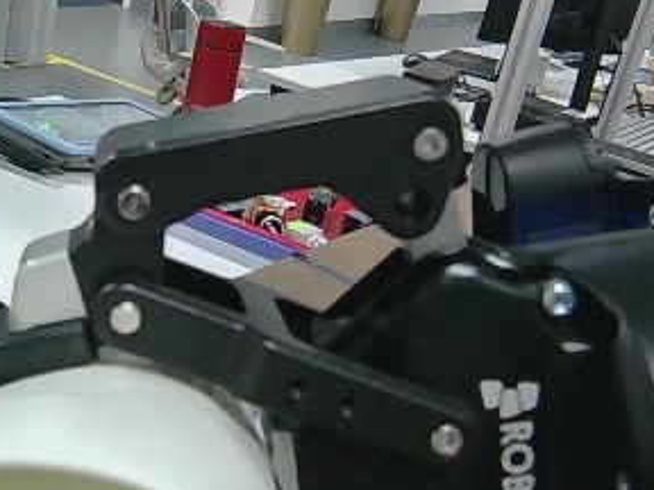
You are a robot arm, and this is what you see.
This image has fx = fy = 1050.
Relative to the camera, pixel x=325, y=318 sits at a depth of 8 inches.
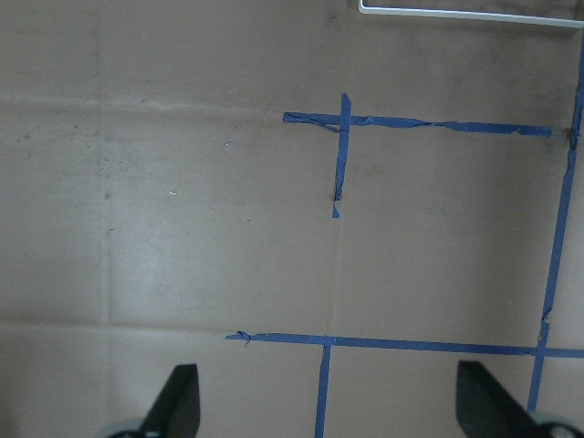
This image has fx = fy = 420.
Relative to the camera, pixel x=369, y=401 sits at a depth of 19 inches.
